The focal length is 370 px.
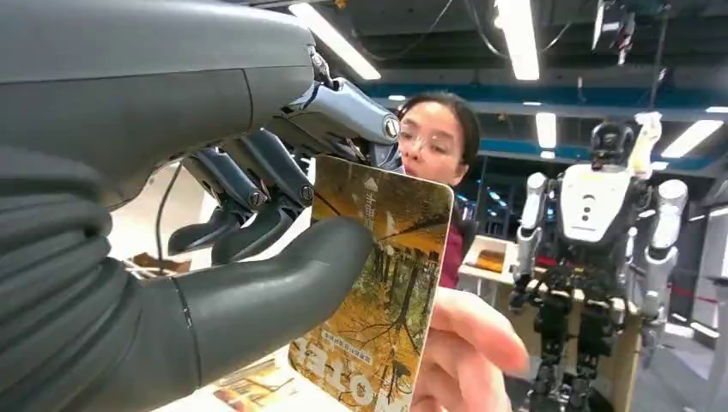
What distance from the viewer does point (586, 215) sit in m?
1.292

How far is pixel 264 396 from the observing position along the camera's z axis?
38.5 cm

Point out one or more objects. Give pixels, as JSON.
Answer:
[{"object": "card", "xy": [379, 291]}]
